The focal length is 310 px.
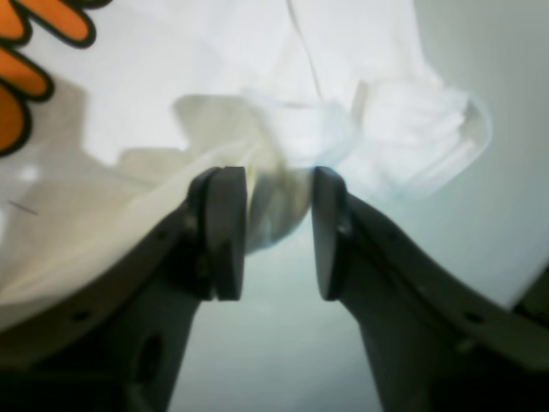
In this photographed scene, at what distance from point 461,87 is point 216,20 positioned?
0.207 m

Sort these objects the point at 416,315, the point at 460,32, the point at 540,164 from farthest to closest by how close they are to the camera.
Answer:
the point at 540,164
the point at 460,32
the point at 416,315

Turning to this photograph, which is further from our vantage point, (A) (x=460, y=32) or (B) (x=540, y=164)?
(B) (x=540, y=164)

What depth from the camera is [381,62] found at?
0.217m

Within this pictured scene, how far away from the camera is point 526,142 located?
319 mm

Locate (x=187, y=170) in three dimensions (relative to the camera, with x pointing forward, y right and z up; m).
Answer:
(0.182, -0.049, 0.020)

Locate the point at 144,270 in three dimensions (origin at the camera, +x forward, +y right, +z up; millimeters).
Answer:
(72, -29, -14)

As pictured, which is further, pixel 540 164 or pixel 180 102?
pixel 540 164

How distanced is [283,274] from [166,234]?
0.176 meters

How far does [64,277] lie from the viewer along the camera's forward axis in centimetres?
17.2

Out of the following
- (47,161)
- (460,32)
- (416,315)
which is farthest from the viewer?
(460,32)

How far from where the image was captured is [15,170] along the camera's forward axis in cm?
15.7

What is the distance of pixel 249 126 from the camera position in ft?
0.598

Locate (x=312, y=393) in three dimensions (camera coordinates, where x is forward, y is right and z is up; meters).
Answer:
(0.315, 0.039, -0.190)

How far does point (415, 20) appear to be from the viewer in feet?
0.716

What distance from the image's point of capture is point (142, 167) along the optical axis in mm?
180

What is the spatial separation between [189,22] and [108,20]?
0.037 meters

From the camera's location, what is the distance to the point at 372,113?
0.219 m

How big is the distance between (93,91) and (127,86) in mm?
16

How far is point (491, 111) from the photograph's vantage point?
28.0 cm

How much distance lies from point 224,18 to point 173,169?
0.285ft

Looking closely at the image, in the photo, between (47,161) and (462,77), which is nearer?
(47,161)

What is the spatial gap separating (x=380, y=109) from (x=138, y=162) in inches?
6.44
